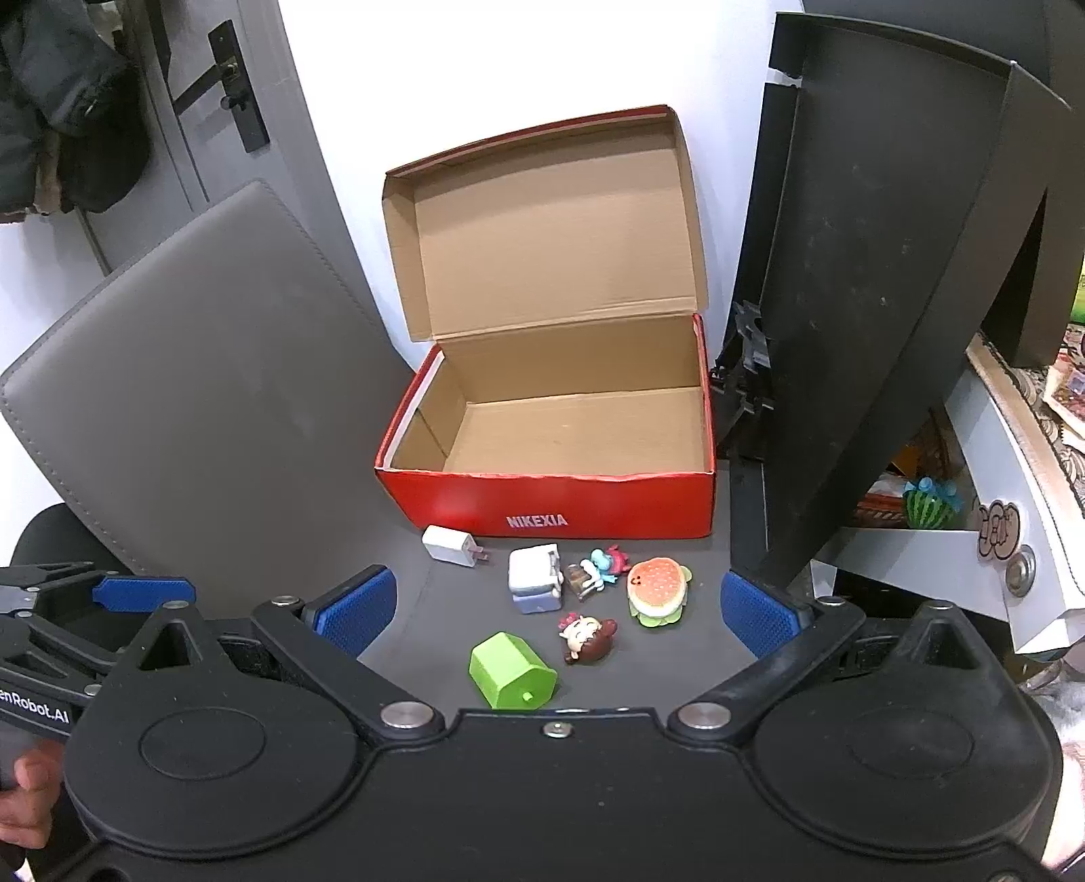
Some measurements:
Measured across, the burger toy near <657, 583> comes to 4.9 cm.
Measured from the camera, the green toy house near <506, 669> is 34.4 cm away.
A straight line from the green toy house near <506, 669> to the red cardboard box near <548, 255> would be 41.1 cm long.
